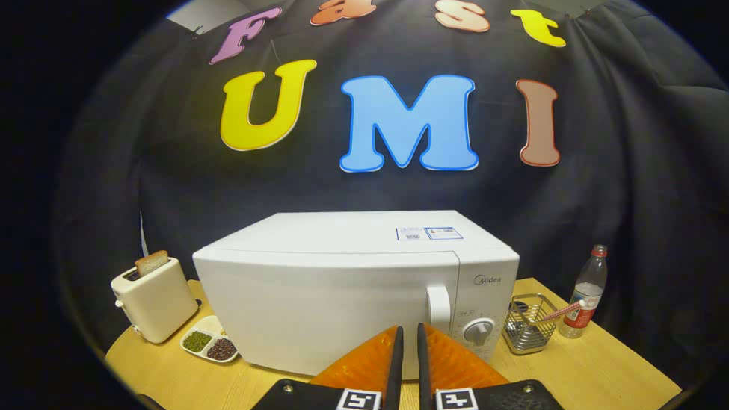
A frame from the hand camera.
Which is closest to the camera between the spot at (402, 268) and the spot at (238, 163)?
The spot at (402, 268)
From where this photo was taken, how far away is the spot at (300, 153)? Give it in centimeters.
61.3 centimetres
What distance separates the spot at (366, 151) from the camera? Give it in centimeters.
59.7 centimetres
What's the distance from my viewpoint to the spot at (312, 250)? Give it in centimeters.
26.2 centimetres
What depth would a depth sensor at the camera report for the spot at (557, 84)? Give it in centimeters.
48.3 centimetres
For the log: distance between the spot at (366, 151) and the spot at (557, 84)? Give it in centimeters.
63.8 centimetres
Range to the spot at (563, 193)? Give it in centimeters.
50.9 centimetres
